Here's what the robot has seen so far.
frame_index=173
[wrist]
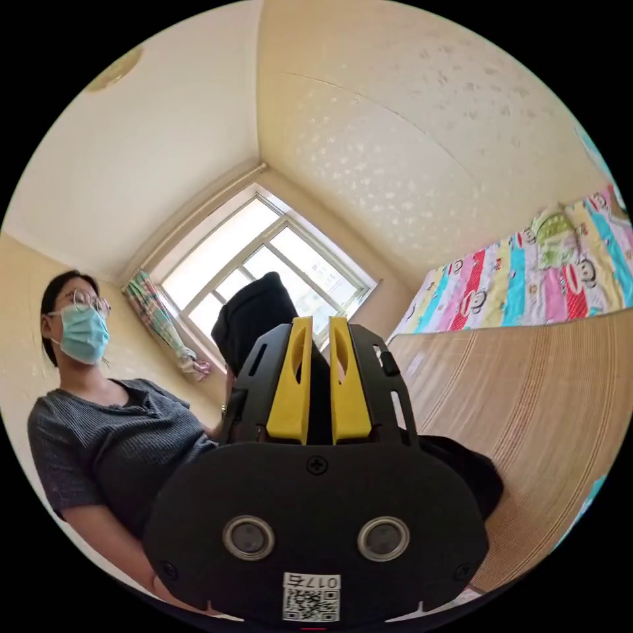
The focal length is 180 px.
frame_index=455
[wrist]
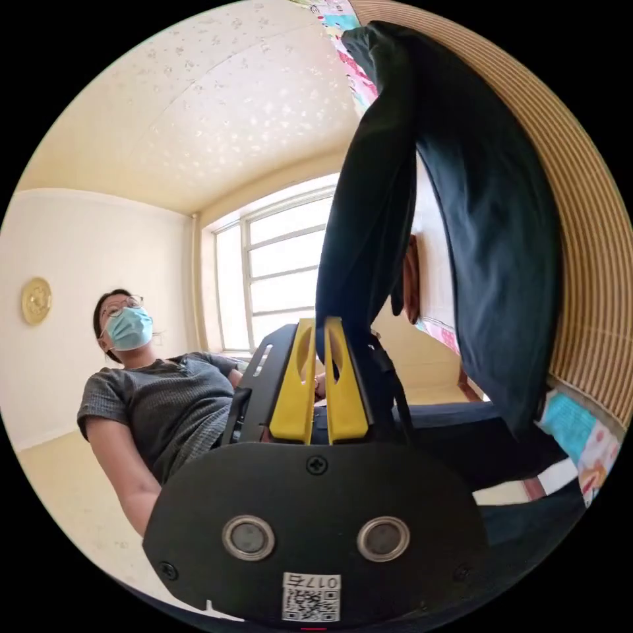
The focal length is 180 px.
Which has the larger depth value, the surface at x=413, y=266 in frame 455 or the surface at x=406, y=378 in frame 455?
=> I'd go with the surface at x=406, y=378 in frame 455.
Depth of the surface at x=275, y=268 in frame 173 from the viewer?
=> About 7.7 feet from the camera.
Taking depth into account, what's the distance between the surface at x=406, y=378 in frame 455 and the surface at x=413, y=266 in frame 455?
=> It comes to 5.1 feet.
